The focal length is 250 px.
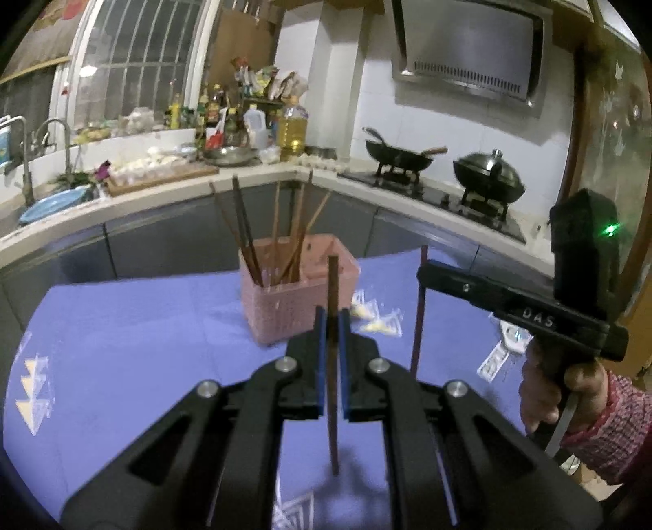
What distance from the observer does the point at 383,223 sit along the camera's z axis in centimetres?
87.1

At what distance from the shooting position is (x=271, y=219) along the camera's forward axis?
101.0cm

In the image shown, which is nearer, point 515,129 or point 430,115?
point 515,129

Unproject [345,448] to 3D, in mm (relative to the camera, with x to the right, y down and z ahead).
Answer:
(18, 222, 231)

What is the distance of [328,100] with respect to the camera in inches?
49.76

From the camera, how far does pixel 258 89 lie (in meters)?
1.035

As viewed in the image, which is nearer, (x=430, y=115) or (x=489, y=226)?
(x=489, y=226)

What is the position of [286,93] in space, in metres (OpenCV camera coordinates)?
(-0.237, -0.905, 1.163)

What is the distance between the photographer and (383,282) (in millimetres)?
566

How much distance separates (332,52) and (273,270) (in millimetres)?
1444

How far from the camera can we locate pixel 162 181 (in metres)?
0.615

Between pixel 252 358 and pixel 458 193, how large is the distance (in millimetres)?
1140

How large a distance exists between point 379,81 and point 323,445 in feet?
5.116

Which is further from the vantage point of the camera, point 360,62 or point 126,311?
point 360,62

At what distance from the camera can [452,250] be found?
75.9 centimetres

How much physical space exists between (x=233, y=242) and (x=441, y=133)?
1.126m

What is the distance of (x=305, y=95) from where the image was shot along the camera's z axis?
1.166 metres
